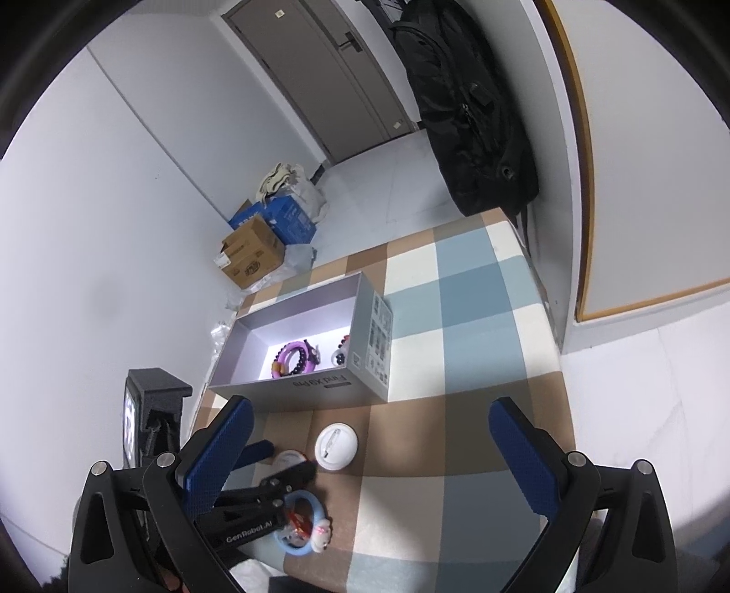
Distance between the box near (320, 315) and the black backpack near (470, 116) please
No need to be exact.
35 centimetres.

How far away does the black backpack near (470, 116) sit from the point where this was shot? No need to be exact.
32 centimetres.

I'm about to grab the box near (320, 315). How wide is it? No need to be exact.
12 centimetres.

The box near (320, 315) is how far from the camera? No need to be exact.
30 centimetres.

